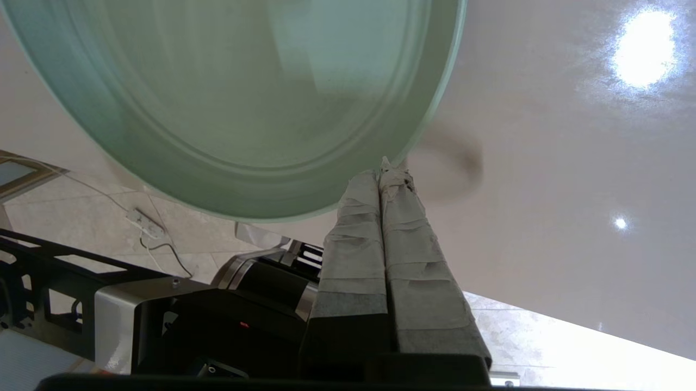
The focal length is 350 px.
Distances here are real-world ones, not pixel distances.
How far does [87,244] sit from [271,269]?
1462 millimetres

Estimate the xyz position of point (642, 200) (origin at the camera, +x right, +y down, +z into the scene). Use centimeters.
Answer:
(13.1, 0.1, 15.6)

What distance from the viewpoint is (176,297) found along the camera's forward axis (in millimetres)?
419

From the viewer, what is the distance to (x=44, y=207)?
1.479 meters

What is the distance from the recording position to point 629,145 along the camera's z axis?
14.6 centimetres

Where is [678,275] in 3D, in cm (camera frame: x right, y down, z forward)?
(15.9, 3.7, 17.0)

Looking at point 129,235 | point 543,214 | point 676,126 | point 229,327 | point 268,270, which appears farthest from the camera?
point 129,235

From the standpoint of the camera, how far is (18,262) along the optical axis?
397 mm

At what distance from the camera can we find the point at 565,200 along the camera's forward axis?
16.4 centimetres

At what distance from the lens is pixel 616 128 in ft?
0.474

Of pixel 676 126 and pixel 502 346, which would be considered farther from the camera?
pixel 502 346

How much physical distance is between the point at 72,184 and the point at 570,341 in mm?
2094

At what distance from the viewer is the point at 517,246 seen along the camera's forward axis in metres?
0.181

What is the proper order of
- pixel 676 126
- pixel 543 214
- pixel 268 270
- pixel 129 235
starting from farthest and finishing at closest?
1. pixel 129 235
2. pixel 268 270
3. pixel 543 214
4. pixel 676 126

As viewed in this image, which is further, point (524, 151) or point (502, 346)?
point (502, 346)

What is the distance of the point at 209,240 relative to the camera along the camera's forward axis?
55.58 inches

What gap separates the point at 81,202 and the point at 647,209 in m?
1.782

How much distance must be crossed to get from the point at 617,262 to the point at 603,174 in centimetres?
5.0

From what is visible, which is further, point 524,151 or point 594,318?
point 594,318

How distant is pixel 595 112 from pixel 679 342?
0.144 m

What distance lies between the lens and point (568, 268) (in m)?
0.181

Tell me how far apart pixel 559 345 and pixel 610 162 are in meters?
1.586

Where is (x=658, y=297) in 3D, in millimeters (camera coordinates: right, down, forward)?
(156, 50, 177)
